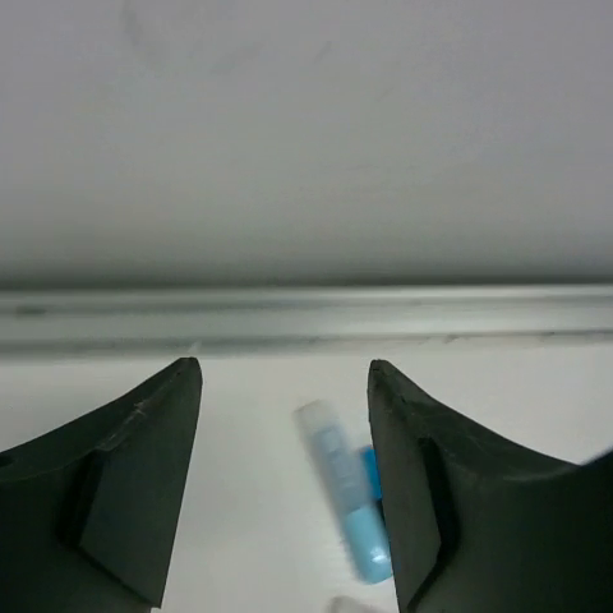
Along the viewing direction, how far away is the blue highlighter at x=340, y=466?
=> 34.7 centimeters
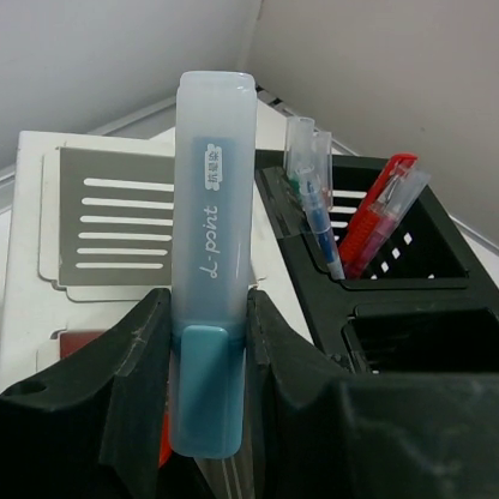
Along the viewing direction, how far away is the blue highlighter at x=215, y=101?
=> 12.6 centimeters
